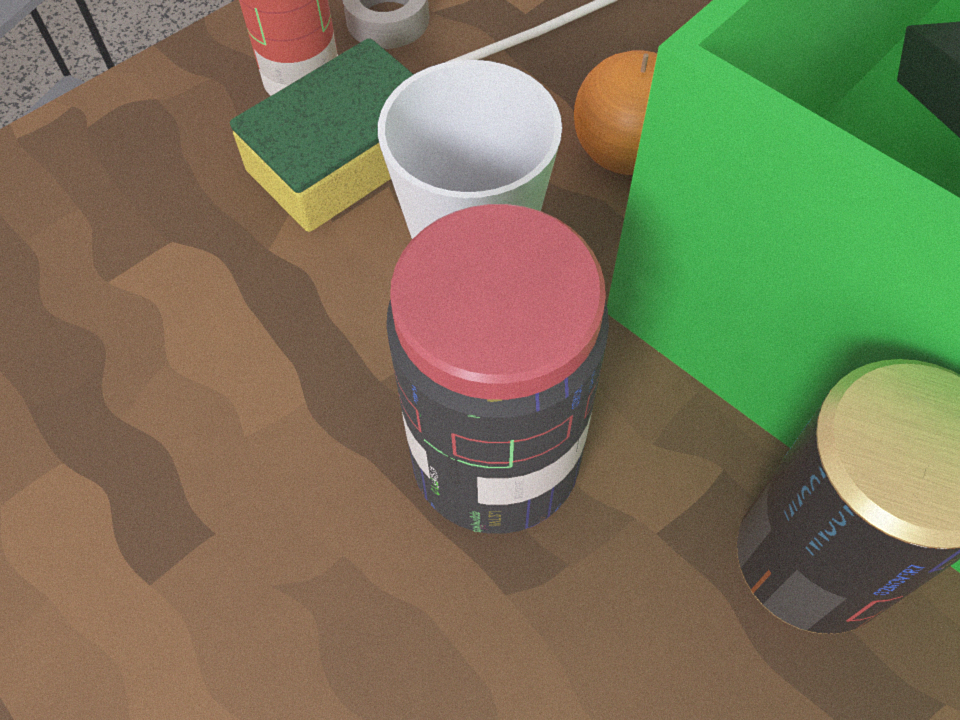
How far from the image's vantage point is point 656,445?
42.9 centimetres

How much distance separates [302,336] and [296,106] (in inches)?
4.85

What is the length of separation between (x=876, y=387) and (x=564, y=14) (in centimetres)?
34.7

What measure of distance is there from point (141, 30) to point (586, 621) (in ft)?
6.13

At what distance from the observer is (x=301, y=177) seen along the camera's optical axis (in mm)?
460

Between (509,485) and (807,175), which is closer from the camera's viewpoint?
(807,175)

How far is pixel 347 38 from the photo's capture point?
0.56m

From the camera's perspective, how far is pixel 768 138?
12.16 inches

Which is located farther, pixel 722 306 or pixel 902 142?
pixel 902 142

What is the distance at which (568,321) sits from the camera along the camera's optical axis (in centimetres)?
29.5

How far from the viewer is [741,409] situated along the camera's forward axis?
435 mm

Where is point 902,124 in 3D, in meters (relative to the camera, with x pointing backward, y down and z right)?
(-0.519, -0.132, 0.237)

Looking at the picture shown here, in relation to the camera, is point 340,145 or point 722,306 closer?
point 722,306

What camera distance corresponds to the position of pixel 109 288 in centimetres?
47.5

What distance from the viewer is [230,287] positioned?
0.47 meters

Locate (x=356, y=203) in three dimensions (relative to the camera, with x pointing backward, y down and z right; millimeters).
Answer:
(-500, -84, -67)

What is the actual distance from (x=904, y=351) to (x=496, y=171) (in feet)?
0.71
